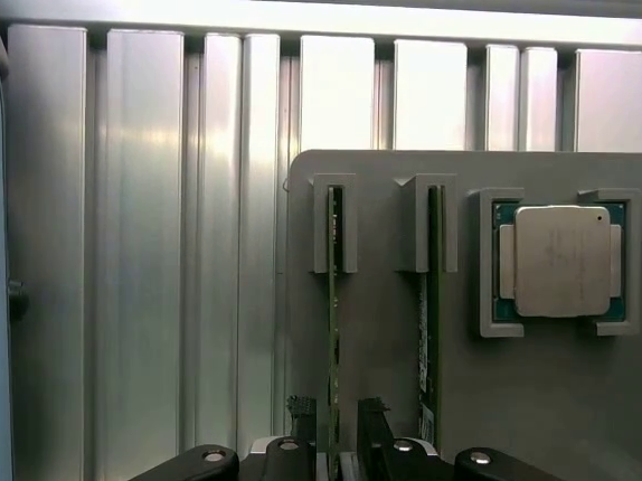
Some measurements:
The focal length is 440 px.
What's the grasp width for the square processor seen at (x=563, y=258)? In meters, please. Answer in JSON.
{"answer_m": 0.039}

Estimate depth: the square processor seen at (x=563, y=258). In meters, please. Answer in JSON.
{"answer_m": 0.168}

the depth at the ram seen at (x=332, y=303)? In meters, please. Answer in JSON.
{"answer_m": 0.158}

